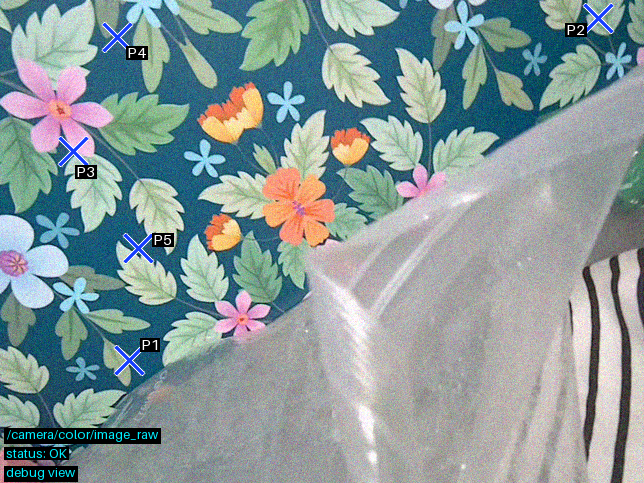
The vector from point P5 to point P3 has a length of 93 mm.
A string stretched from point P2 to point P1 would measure 598 mm.
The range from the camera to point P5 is 533 mm.
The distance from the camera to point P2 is 468 mm.
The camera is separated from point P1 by 574 mm.
